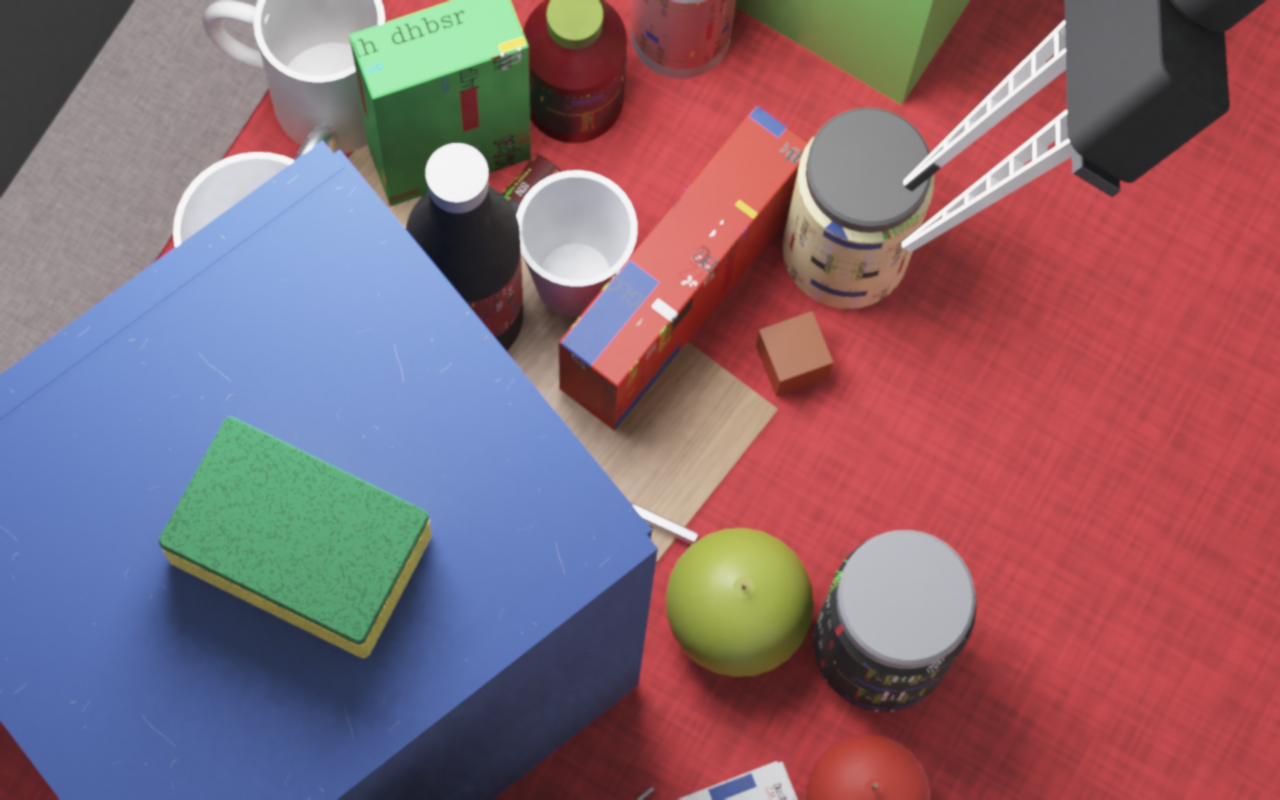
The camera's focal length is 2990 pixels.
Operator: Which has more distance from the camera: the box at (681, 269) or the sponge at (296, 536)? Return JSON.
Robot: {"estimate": "box"}
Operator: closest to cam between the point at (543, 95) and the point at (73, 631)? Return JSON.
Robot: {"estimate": "point at (73, 631)"}
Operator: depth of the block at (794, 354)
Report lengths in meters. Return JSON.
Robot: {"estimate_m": 1.65}
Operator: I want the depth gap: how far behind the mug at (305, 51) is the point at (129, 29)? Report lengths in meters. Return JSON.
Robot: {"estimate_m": 0.65}
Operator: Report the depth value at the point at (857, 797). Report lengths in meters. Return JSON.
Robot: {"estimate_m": 1.56}
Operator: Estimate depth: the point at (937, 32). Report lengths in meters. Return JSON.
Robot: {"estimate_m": 1.69}
